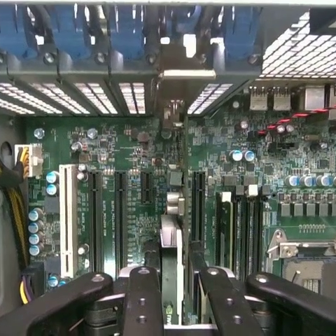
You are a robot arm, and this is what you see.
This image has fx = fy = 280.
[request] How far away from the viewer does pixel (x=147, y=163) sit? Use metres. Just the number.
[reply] 0.22
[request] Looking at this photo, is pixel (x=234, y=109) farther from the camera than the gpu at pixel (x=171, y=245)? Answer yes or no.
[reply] yes
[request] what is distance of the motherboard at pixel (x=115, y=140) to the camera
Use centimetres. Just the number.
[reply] 22
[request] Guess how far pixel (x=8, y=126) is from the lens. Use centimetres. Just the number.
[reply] 20
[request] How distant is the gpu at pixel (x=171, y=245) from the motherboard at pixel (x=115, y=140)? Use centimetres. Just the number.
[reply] 11
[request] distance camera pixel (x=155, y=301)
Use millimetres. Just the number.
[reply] 85
